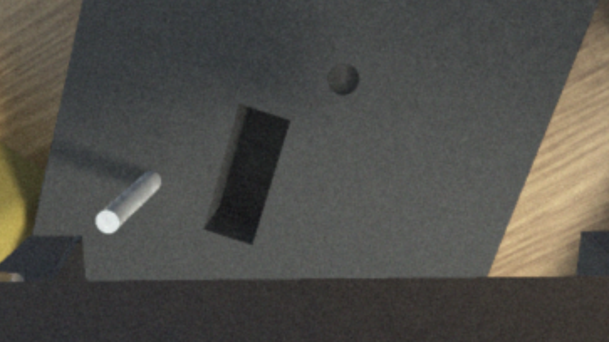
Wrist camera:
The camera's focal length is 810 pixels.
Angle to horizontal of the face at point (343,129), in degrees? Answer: approx. 0°
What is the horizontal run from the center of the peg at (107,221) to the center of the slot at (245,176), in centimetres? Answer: approx. 3 centimetres
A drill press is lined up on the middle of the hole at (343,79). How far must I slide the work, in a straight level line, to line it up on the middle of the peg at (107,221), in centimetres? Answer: approx. 7 centimetres
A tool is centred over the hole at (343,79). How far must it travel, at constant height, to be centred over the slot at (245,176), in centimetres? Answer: approx. 4 centimetres
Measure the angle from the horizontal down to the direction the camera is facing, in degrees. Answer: approx. 74°
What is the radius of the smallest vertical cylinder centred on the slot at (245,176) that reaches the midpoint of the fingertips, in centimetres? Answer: approx. 3 centimetres
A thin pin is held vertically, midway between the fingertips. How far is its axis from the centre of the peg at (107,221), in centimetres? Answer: approx. 6 centimetres
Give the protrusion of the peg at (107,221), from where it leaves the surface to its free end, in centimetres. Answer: approx. 4 centimetres
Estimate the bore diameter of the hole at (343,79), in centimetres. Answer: approx. 1 centimetre
